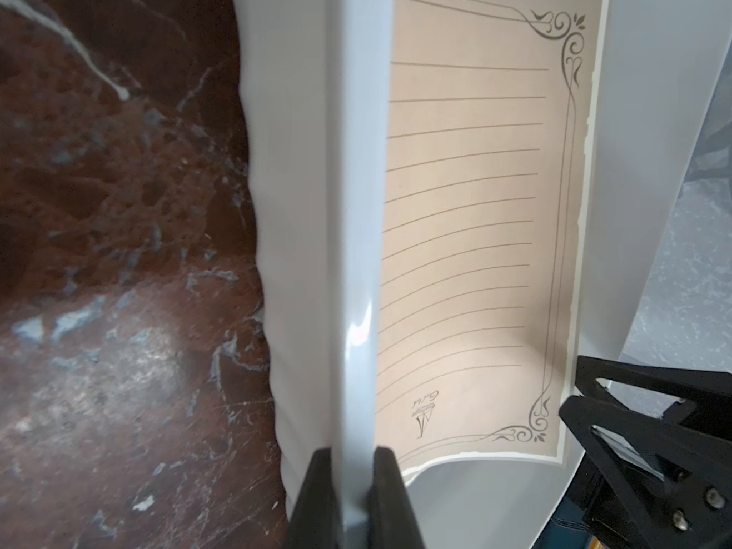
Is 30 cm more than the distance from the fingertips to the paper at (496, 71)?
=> yes
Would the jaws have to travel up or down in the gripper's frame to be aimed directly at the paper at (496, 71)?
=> up
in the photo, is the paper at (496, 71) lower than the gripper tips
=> no
